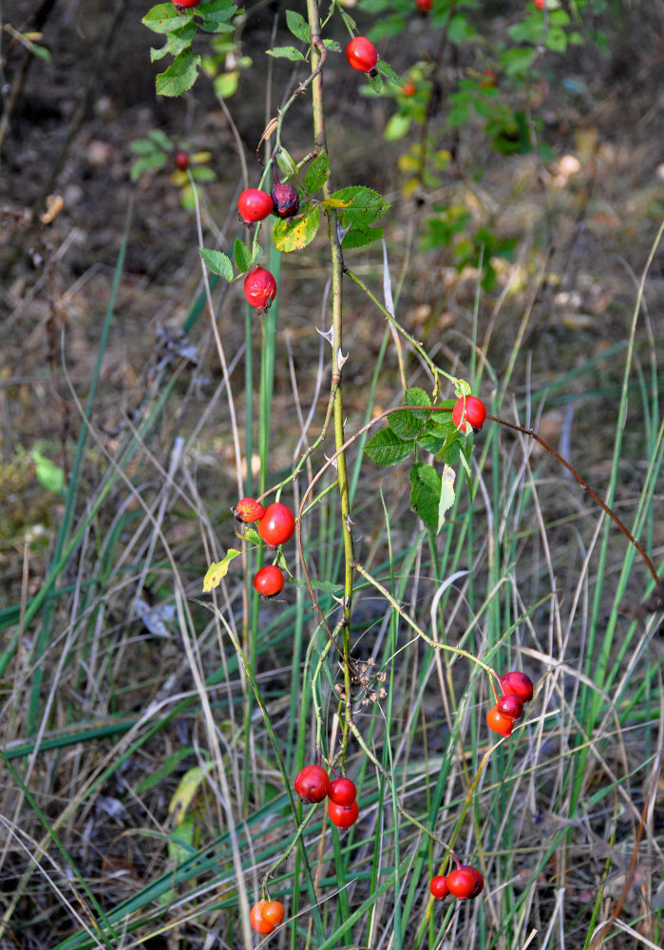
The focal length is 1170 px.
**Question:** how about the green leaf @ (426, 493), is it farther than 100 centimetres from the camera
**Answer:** No.

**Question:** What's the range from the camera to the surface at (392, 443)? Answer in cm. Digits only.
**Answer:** 50.5

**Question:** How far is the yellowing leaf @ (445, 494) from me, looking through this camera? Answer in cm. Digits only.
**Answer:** 48.1

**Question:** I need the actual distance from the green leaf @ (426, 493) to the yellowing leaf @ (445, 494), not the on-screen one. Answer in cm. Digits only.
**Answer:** 3.3

